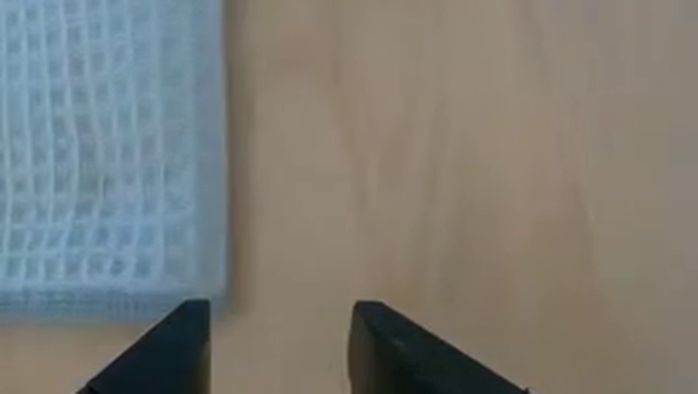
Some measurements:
which farther the point at <379, 375> or the point at <386, 179>	point at <386, 179>
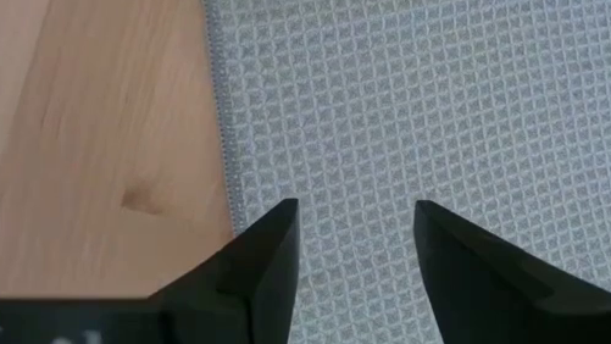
which farther the point at <572, 195> or the point at <283, 265>	point at <572, 195>
